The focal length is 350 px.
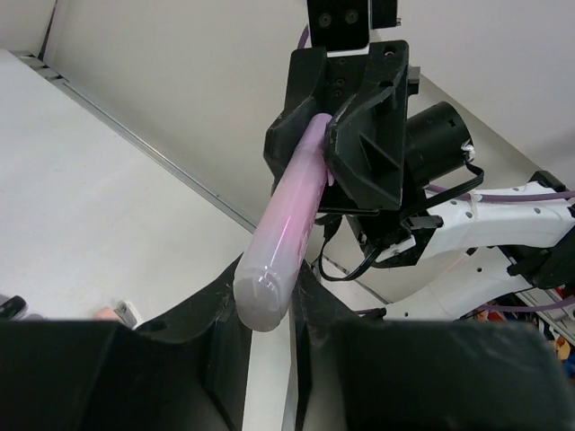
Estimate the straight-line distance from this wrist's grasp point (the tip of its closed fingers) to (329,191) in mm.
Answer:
70

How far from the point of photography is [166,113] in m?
0.752

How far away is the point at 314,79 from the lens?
0.633 feet

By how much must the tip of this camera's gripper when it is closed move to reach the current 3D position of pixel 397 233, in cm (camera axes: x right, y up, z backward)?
(10.5, 0.6, -15.8)

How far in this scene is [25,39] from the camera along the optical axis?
0.659 meters

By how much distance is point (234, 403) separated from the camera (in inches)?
3.56

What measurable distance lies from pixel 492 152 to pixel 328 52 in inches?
23.75

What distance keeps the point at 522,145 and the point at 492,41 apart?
0.209 m

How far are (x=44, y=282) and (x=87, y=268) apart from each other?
52mm

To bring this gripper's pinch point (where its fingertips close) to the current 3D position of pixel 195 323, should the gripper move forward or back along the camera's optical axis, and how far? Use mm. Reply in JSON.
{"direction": "back", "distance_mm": 74}

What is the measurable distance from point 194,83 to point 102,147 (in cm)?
22.9

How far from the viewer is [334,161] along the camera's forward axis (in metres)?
0.133

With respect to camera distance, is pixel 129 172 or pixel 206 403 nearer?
pixel 206 403

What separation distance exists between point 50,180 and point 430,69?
2.129ft

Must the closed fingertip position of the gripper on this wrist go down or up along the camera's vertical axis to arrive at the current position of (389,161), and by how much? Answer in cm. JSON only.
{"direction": "up", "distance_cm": 4.8}

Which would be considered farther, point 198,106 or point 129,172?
point 198,106

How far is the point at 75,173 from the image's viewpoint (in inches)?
20.81

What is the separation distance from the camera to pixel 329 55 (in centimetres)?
24.1

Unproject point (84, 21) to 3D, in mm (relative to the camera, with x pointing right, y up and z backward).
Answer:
(-389, 388, -676)

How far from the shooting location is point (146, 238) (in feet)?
1.757

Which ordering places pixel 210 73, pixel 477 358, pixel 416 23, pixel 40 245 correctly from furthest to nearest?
1. pixel 210 73
2. pixel 416 23
3. pixel 40 245
4. pixel 477 358

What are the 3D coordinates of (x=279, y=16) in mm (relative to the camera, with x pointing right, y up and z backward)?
(-8, 374, -639)

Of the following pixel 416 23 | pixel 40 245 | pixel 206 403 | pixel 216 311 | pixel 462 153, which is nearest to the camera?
pixel 206 403

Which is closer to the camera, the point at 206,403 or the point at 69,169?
the point at 206,403

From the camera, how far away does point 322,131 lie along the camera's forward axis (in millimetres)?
159

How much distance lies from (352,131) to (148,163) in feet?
1.941

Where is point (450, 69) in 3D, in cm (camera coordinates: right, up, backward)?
(30.0, 27.3, -62.8)
